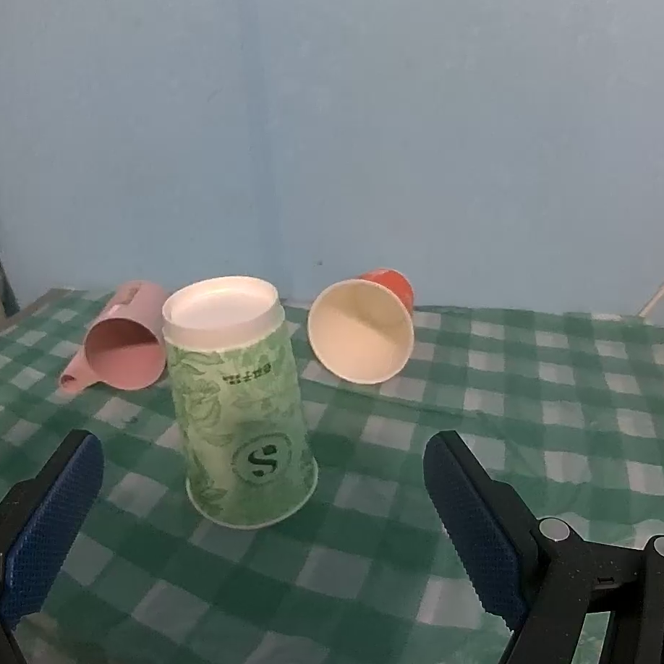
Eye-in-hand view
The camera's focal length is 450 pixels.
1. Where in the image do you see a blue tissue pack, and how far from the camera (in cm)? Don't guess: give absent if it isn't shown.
absent
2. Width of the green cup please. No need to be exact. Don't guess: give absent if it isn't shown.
Around 7 cm.
